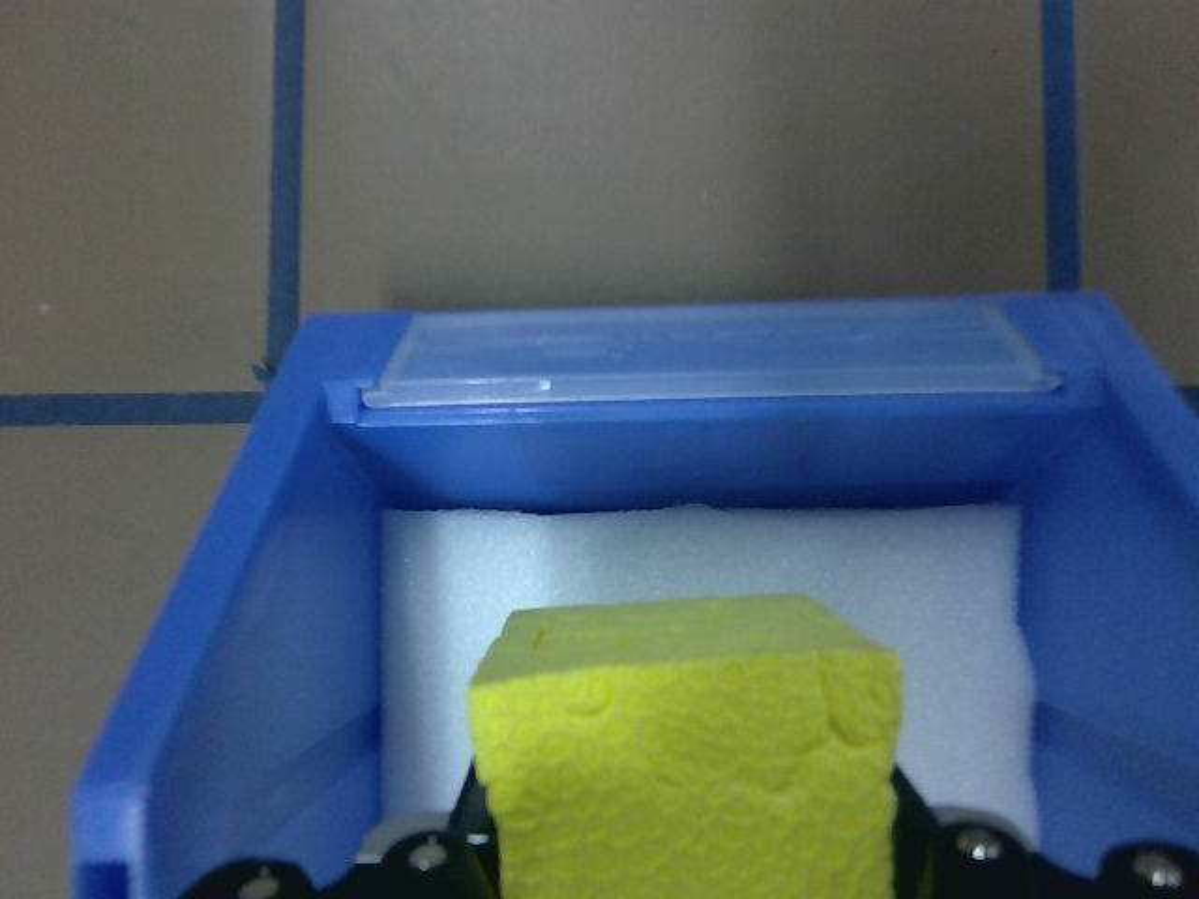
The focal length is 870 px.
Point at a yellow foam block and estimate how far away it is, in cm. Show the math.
Position in the image: (684, 748)
Opposite edges: (474, 747), (894, 747)
Span in the image = 894 − 474 = 420 px
Real span ≈ 5.8 cm
Depth = focal length × real span / span in the image = 870 × 5.8 / 420 = 12.0 cm
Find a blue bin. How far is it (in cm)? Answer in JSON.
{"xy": [238, 744], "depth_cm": 15.4}
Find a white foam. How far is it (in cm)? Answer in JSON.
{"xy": [922, 579], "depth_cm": 22.1}
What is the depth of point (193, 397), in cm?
26.8
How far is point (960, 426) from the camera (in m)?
0.196
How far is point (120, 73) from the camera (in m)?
0.274
